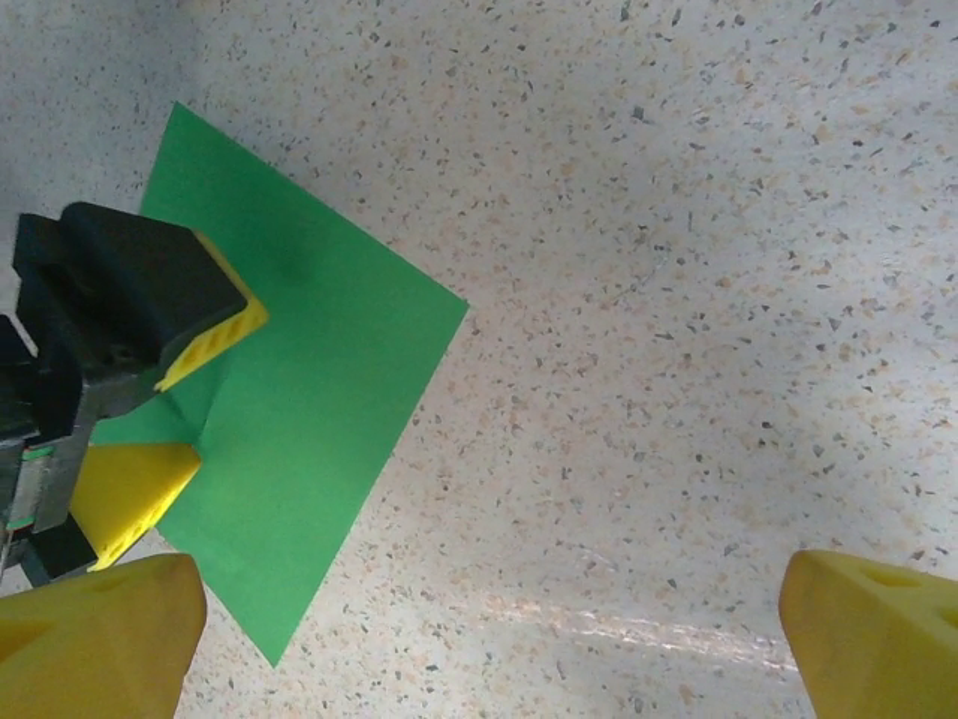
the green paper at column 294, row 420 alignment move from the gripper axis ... left by 8.3 centimetres and down by 6.1 centimetres
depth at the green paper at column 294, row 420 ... 25.4 centimetres
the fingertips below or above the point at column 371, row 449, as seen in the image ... below
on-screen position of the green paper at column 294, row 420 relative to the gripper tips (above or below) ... above
